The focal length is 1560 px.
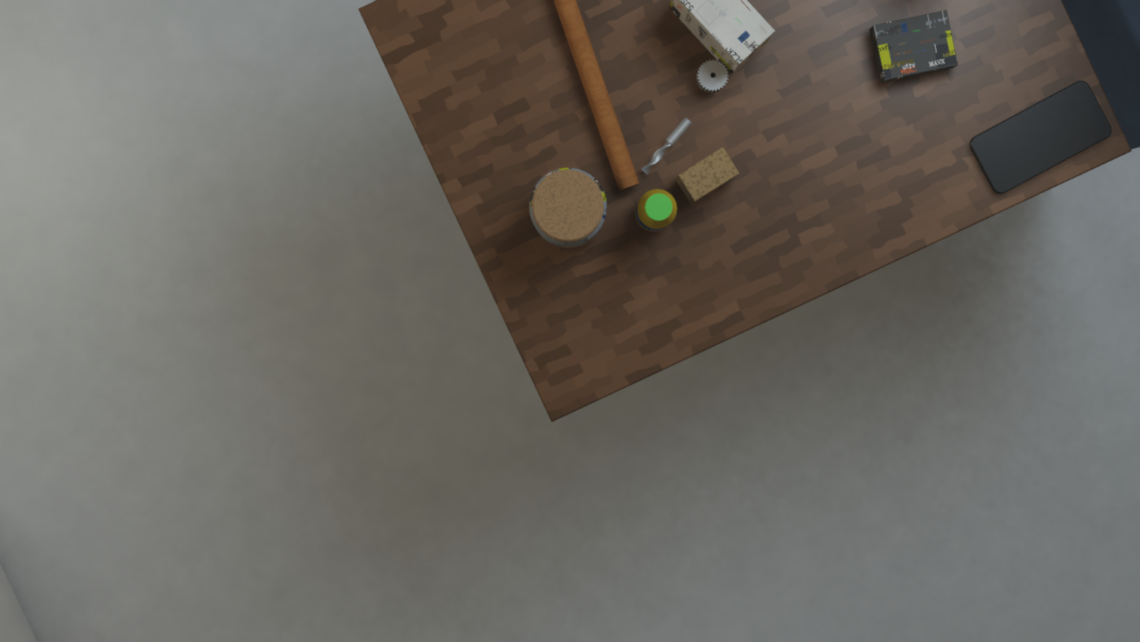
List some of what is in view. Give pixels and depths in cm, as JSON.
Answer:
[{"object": "jar", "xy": [567, 207], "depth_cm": 174.5}]

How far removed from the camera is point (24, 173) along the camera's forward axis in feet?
8.169

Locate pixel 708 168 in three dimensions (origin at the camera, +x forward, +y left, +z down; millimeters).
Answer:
(1797, -160, -176)

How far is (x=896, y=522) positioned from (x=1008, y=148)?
0.833 metres

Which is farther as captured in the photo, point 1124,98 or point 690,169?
point 1124,98

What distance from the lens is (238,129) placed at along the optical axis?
2487 mm

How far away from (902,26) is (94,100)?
1.324 metres

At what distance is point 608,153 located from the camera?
183.3 centimetres

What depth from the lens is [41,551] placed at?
249.7 centimetres

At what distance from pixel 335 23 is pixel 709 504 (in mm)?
970

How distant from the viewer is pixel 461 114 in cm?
185.3

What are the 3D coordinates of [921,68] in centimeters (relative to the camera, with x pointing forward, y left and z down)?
(182.3, -41.0, -29.4)

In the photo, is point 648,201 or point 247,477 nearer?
point 648,201

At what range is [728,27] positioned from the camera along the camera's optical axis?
176.5 cm

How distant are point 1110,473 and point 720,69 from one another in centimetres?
109.1

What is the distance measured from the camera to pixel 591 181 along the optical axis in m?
1.745

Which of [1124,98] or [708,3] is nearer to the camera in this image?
[708,3]

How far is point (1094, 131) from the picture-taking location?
184.1cm
